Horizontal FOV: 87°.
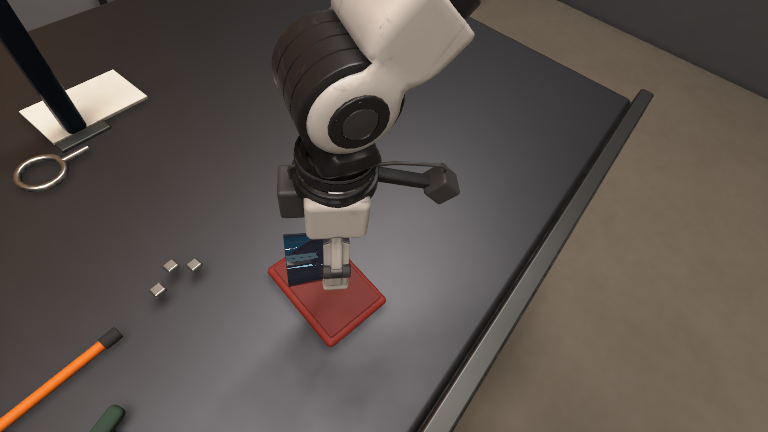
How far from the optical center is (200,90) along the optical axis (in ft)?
2.426

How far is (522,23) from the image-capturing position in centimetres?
268.2

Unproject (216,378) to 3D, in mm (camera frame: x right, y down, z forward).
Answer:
(-197, 191, 474)

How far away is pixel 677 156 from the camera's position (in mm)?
2115

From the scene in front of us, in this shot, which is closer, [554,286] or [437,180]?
[437,180]

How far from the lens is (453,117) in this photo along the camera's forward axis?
0.784m

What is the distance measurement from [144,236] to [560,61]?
8.468 feet

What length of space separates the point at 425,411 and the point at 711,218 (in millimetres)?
2063

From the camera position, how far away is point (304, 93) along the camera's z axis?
22.0cm

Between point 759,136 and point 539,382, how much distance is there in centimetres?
212.9

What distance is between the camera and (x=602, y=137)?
807mm

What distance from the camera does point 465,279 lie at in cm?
58.8

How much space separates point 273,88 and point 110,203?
0.344m

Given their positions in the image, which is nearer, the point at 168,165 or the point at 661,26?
the point at 168,165

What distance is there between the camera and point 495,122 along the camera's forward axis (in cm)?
79.2

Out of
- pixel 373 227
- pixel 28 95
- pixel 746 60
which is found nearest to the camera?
pixel 373 227

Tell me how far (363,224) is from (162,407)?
33.3 cm

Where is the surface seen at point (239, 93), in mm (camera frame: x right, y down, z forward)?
(-268, -227, 748)

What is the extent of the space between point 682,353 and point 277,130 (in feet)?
5.400

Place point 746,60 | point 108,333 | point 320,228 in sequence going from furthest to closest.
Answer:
point 746,60 → point 108,333 → point 320,228

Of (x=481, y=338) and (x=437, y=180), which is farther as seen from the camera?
(x=481, y=338)

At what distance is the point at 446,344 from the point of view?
0.531m

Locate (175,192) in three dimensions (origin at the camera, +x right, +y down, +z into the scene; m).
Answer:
(-0.315, -0.036, 0.610)
